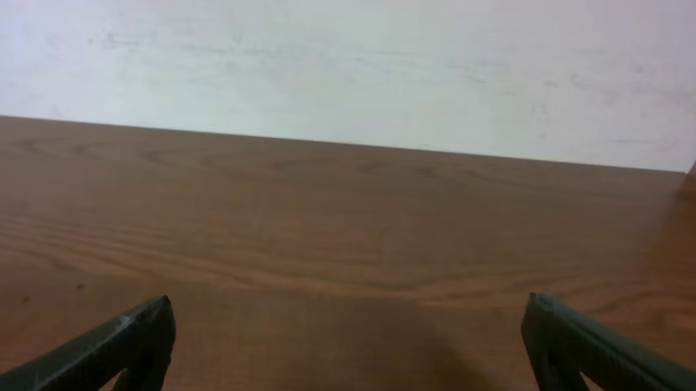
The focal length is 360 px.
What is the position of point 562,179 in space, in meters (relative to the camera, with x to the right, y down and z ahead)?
(0.332, -0.026, 0.549)

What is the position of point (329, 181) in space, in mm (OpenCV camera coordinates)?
(-26, -20, 496)

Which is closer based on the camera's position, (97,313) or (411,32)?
(97,313)

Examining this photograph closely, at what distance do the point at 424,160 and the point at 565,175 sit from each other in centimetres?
22.2

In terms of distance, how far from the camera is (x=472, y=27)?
507 millimetres

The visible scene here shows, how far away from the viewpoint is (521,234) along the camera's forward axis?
0.418 metres

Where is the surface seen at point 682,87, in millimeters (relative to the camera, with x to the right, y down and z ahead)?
(492, -160, 522)

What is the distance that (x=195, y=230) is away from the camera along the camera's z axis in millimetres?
384

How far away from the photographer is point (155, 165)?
50.0 cm

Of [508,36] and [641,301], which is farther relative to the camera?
[508,36]

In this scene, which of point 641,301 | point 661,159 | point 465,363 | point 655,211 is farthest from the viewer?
point 661,159

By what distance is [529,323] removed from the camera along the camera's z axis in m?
0.093

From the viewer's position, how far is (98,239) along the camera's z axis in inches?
14.22

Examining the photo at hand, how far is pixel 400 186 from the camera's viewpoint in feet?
1.628

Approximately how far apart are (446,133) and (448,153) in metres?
0.037

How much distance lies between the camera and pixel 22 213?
15.36 inches

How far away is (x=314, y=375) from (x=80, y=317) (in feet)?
0.638

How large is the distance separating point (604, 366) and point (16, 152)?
69.6cm

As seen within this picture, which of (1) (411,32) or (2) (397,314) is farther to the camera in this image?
(1) (411,32)

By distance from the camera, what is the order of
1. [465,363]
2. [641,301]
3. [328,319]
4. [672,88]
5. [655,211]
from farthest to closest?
[672,88] > [655,211] > [641,301] > [328,319] > [465,363]

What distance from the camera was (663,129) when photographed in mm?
553

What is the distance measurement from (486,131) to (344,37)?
270mm

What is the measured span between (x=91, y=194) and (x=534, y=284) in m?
0.512
